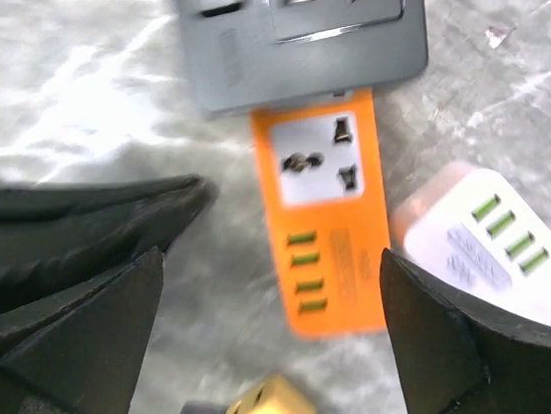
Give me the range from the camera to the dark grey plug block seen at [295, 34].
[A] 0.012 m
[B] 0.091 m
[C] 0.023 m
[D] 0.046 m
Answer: B
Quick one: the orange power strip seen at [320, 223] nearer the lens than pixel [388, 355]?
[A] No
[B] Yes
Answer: B
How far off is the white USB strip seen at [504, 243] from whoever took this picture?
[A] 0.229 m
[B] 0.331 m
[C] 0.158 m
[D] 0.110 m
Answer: C
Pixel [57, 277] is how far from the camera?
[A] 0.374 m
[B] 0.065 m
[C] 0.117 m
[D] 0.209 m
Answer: C
